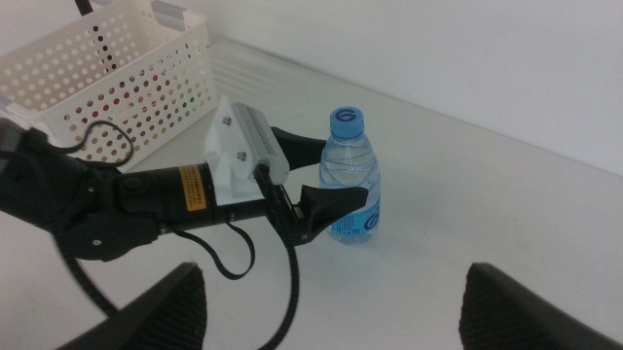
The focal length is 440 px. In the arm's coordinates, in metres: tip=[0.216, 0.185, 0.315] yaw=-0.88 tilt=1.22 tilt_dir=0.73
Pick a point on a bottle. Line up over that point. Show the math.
Bottle: pixel (348, 165)
Going straight down, the gripper lands: below the picture
Error right in the picture ≈ 0.013 m
Error up in the picture ≈ 0.259 m
Picture right, in the arm's axes = (cos(yaw), sin(yaw)) = (cos(-0.88), sin(-0.88)) = (0.637, -0.771)
Picture up, in the arm's axes = (-sin(yaw), cos(yaw)) = (0.771, 0.637)
Move = error right * picture right + error up * picture up = 0.013 * (0.637, -0.771) + 0.259 * (0.771, 0.637) = (0.208, 0.155) m
Goal = tip + move = (0.216, 0.185) + (0.208, 0.155) = (0.424, 0.340) m
Length of the move = sqrt(0.208^2 + 0.155^2) = 0.259 m
Lined up before moving (within 0.02 m)? 0.259 >= 0.02, so no
